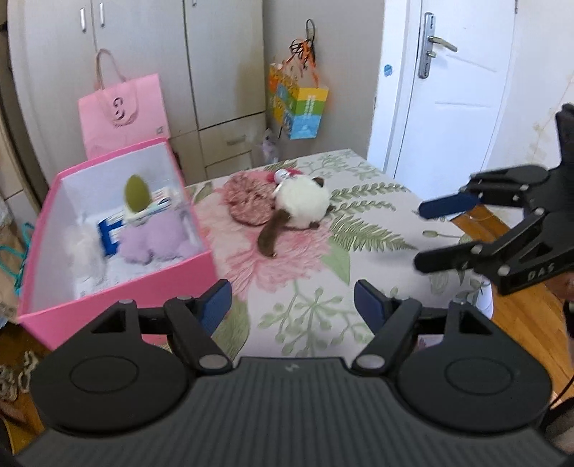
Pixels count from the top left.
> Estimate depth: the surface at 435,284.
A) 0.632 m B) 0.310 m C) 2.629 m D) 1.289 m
B) 0.310 m
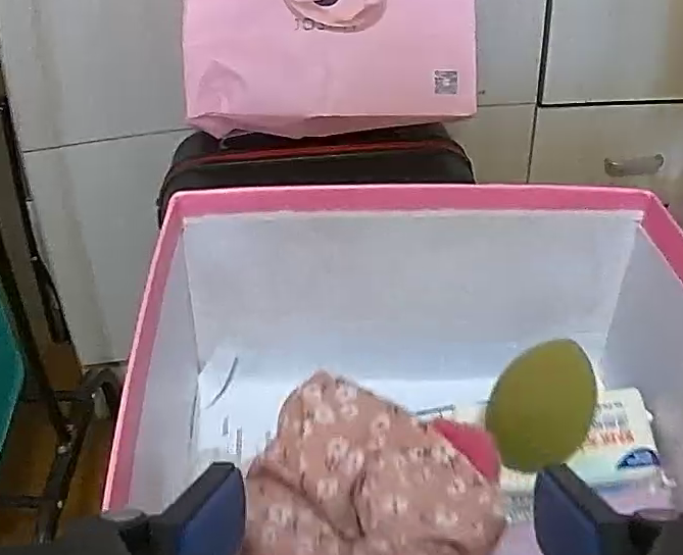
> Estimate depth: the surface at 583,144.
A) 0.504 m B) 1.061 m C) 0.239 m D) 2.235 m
B) 1.061 m
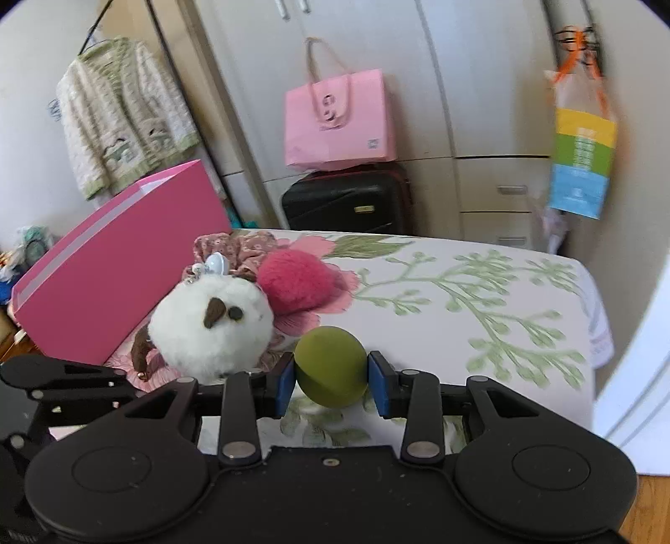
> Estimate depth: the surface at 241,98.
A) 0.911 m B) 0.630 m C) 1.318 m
A) 0.911 m
